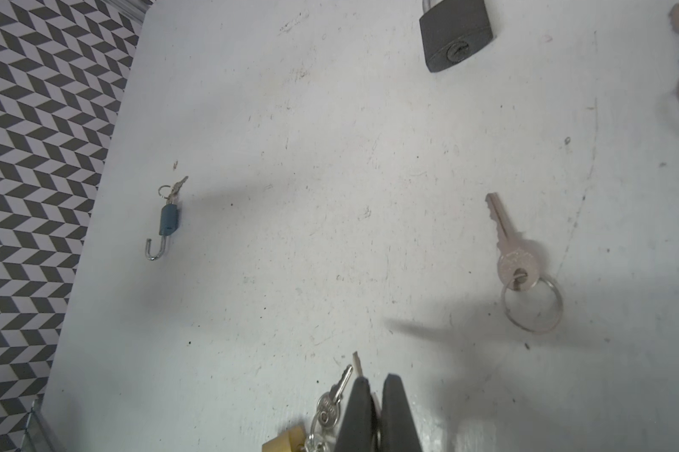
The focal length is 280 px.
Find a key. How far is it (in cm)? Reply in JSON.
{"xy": [519, 266], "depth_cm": 10.7}
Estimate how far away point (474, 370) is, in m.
0.111
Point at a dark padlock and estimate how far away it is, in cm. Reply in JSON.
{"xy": [454, 24], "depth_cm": 13.4}
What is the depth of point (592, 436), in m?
0.088
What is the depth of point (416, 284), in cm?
13.1
